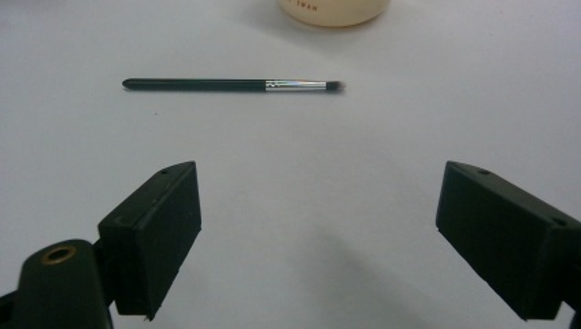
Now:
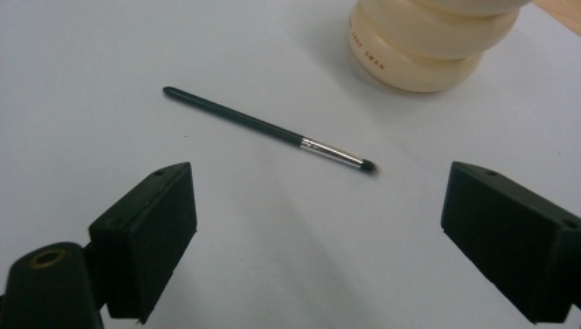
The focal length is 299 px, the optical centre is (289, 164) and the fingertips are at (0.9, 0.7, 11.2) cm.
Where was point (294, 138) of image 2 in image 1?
[258, 84]
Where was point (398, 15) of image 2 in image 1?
out of view
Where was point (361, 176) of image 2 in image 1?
[328, 98]
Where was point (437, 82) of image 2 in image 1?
[369, 6]
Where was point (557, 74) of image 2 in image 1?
out of view
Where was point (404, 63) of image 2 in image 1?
out of view
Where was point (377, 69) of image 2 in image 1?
[311, 13]
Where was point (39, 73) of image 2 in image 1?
out of view
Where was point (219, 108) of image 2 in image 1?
[182, 83]
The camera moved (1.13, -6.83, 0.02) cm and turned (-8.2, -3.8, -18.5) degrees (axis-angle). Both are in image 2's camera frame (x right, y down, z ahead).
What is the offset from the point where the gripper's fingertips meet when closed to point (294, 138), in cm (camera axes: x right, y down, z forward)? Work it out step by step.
In image 1: (258, 84)
Lens distortion: small
Corrected for the turn = (258, 84) rotated by (8.2, 3.8, 18.5) degrees = (312, 34)
Parallax in y = 34 - 138 = -104 px
Pixels from centre = 34 - 164 = -130 px
Depth = (focal length * move down - pixels from centre * move ahead) / parallax = (299 * (-6.83) - (-130) * 0.02) / (-104) = (-2042.17 - (-2.6)) / (-104) = -2039.57 / (-104) = 19.6 cm
Right of the camera = (x - centre x) * depth / focal length = (294 - 289) * 19.6 / 299 = 0.3 cm
Down from the camera = (y - centre y) * depth / focal length = (138 - 164) * 19.6 / 299 = -1.7 cm
Offset = (right, down, depth) - fingertips = (0.3, -1.7, 19.6) - (0.9, 0.7, 11.2) = (-0.6, -2.4, 8.4) cm
Is that point where the fingertips would close? no
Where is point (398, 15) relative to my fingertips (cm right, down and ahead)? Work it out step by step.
In image 1: out of view, so can't triangulate
Depth: about 17.6 cm
Right of the camera = (x - centre x) * depth / focal length = (398 - 289) * 17.6 / 299 = 6.4 cm
Down from the camera = (y - centre y) * depth / focal length = (15 - 164) * 17.6 / 299 = -8.8 cm
Offset = (right, down, depth) - fingertips = (6.4, -8.8, 17.6) - (0.9, 0.7, 11.2) = (5.5, -9.5, 6.4) cm
Is that point where the fingertips would close? no
